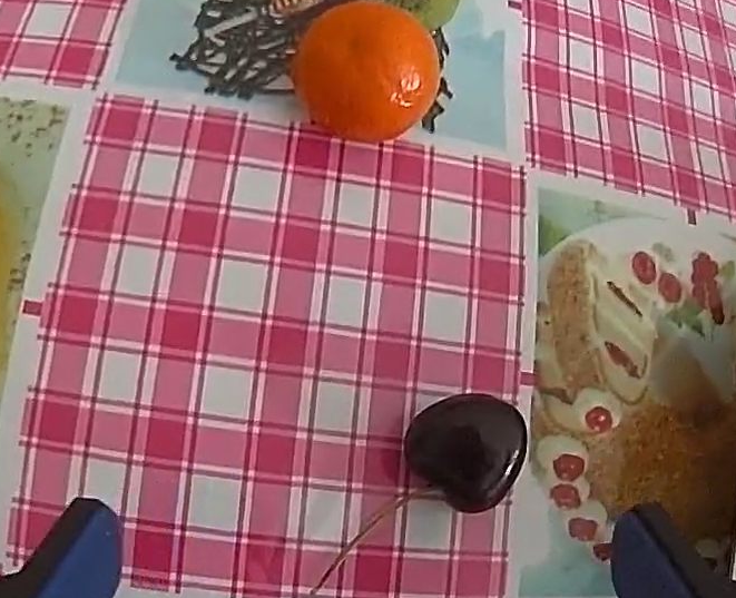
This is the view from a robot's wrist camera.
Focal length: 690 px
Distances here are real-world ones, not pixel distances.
The Euclidean distance from pixel <680, 409> to pixel <107, 569> measures 16.3 centimeters.
The Euclidean distance from pixel <153, 492> to pixel <22, 2> measures 14.6 centimeters.
The Euclidean distance from pixel <6, 76> to pixel <465, 285> measures 14.1 centimeters.
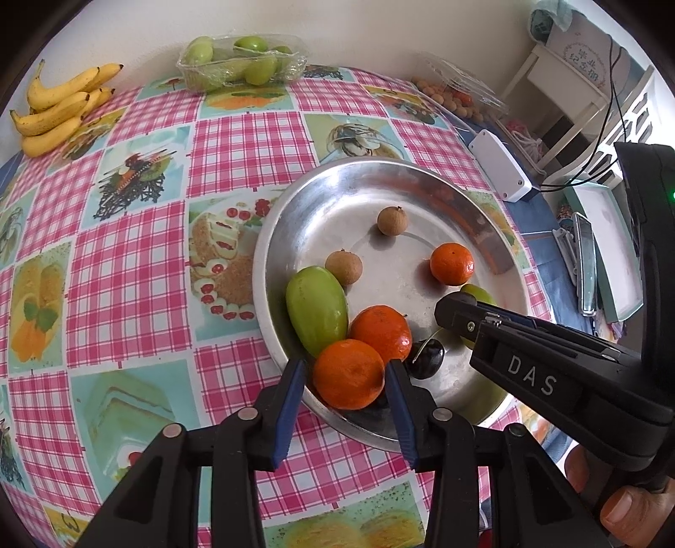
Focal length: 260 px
The Euclidean distance from pixel <386, 342> to pixel <257, 308> measures 7.4 centimeters.
The Euclidean distance from pixel <342, 425> to pixel <331, 452> measures 4.0 centimeters.
The Euclidean distance from pixel <494, 445> to pixel <291, 362> measures 8.7 centimeters.
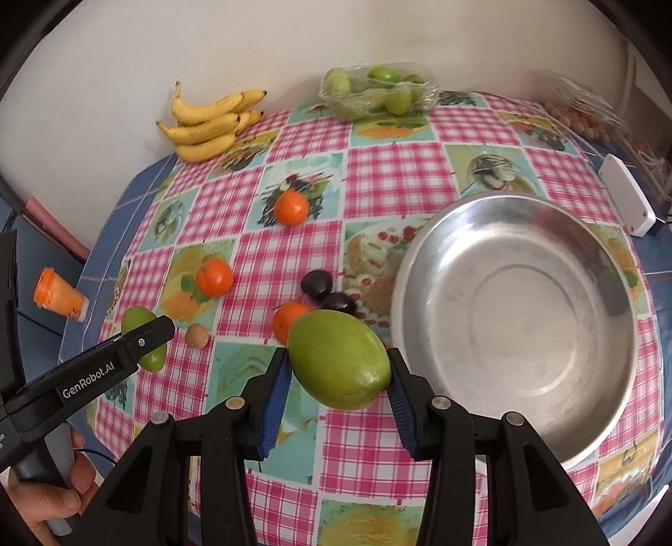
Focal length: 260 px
The Euclidean distance from pixel <123, 386> to pixel <490, 222> measures 46.6 centimeters.
The Euclidean distance from pixel <342, 387> to pixel <132, 227> measures 55.6 centimeters.
The Euclidean distance from pixel <290, 94> to pixel <374, 258> measures 40.9 centimeters.
